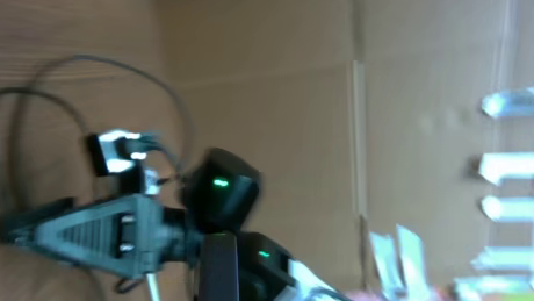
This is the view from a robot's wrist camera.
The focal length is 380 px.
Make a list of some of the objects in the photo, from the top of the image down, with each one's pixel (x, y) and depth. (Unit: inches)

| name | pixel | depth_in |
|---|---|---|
| brown cardboard panel | [425, 127] | 33.8 |
| brown cardboard panel | [293, 128] | 35.6 |

